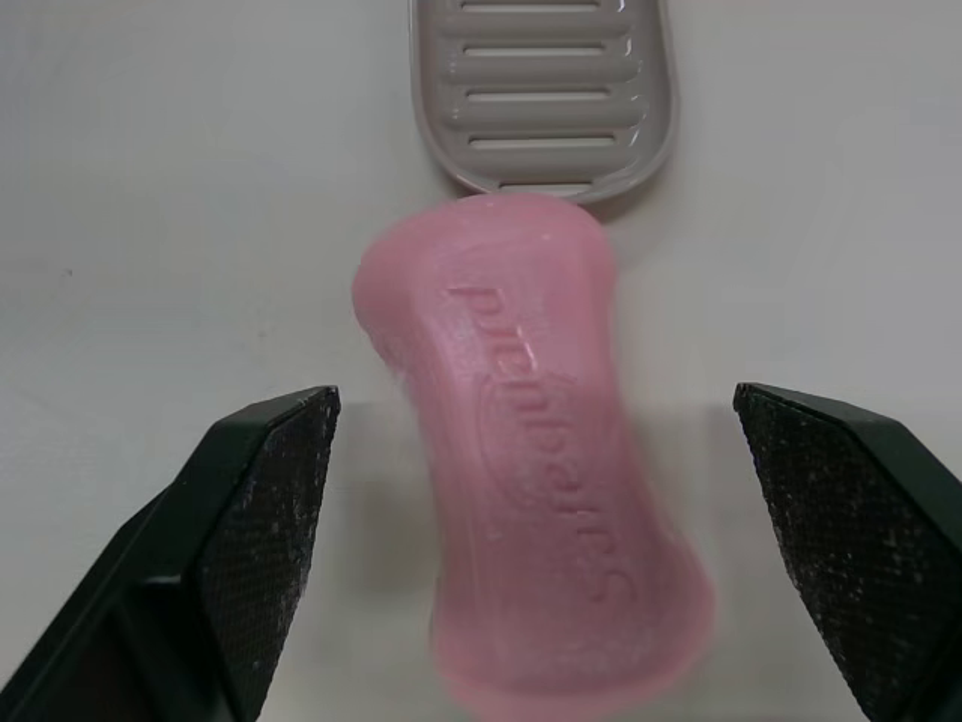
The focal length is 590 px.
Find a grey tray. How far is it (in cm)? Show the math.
Position in the image: (549, 97)
Endpoints: (415, 101), (677, 101)
Apparent size = 677 - 415 = 262 px
Real size ≈ 5.7 cm
Distance from the camera = focal length · real size / apparent size = 590 · 5.7 / 262 = 12.8 cm
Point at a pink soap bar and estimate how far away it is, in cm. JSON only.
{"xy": [573, 605], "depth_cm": 8.2}
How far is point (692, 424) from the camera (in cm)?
11.1
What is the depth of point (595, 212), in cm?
12.7
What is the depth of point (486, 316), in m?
0.09
